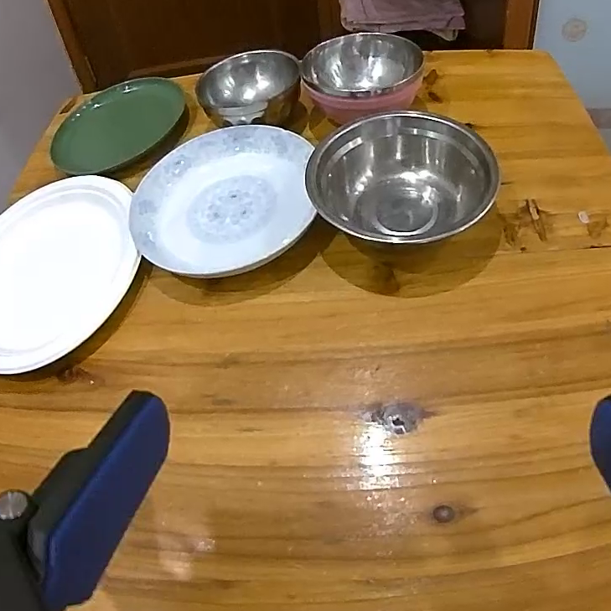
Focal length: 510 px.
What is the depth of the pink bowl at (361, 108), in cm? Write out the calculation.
Physical size ≈ 9.5 cm
Opposite edges: (314, 103), (415, 97)
Size in the image = √((415 − 314)² + (103 − 97)²) = 101 px
Depth = focal length × physical size / size in the image = 510 × 9.5 / 101 = 48.0 cm
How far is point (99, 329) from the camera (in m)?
0.373
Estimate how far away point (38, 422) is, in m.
0.319
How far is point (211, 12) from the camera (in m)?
1.400
